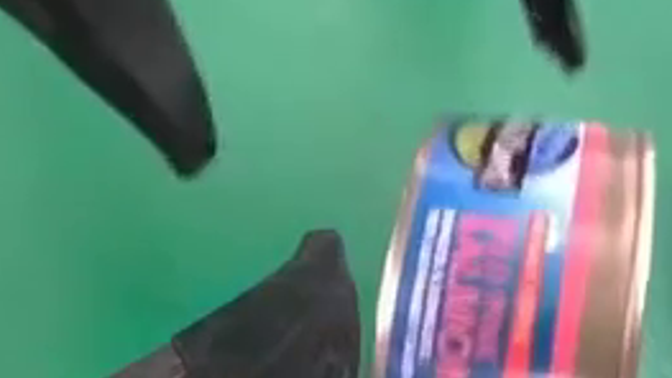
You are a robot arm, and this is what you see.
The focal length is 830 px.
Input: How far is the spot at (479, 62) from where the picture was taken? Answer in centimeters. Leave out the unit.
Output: 26.6
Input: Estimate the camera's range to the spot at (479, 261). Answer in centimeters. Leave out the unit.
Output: 13.2
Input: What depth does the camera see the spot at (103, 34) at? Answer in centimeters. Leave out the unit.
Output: 15.8
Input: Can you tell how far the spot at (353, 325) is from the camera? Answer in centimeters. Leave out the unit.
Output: 10.1
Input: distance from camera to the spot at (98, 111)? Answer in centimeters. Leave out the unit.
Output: 26.1
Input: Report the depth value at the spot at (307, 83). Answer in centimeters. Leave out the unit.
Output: 26.4
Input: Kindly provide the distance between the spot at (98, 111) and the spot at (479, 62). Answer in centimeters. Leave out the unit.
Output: 11.7
